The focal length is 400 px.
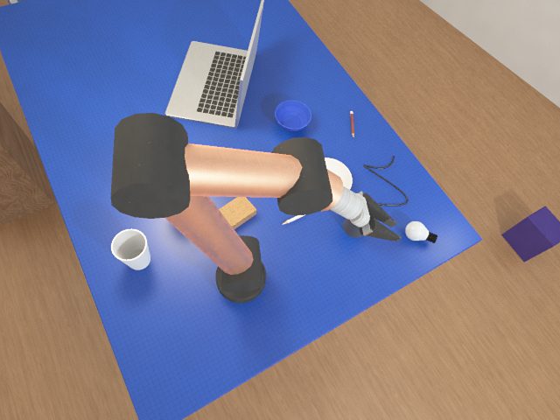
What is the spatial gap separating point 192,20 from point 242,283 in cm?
102.1

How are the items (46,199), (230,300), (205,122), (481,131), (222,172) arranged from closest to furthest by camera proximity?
(222,172) < (230,300) < (205,122) < (46,199) < (481,131)

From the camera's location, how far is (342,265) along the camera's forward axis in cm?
105.5

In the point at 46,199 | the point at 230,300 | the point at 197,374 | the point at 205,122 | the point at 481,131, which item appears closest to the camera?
the point at 197,374

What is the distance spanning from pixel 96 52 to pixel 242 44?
1.570ft

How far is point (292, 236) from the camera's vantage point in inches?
42.56

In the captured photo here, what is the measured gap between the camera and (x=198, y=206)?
594mm

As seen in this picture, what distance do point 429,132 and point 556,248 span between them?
3.117 feet

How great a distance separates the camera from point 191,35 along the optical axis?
1.390 m

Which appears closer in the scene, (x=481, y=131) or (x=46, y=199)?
(x=46, y=199)

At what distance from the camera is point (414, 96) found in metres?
2.575

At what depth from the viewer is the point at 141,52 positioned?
1335mm

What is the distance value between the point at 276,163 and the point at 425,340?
1593 millimetres

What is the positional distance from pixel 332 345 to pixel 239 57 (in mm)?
1290

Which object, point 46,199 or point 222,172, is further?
point 46,199

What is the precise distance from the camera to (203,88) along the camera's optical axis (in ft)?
4.173

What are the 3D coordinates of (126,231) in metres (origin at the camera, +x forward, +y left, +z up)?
(0.947, 0.360, -0.050)

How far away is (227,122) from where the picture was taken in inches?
48.06

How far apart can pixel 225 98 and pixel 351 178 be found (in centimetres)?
47.0

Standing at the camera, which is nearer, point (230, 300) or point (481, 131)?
point (230, 300)

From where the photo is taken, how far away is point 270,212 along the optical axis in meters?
1.109

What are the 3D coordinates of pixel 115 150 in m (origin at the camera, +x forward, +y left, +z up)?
(0.503, 0.204, 0.075)

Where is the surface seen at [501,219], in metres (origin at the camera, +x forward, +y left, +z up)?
(2.214, -1.233, -0.051)
